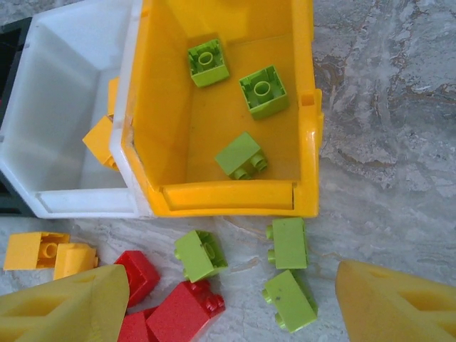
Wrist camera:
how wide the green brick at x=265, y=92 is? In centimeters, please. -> 3.2 cm, roughly.
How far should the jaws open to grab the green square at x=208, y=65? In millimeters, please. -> About 31 mm.
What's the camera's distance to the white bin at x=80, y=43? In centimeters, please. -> Approximately 27.1 cm.
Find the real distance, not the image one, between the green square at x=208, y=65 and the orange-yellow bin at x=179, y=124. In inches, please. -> roughly 2.3 in
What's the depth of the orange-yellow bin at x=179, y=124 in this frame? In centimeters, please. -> That's 23.6 cm.
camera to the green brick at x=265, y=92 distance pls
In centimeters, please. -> Close to 23.2 cm.
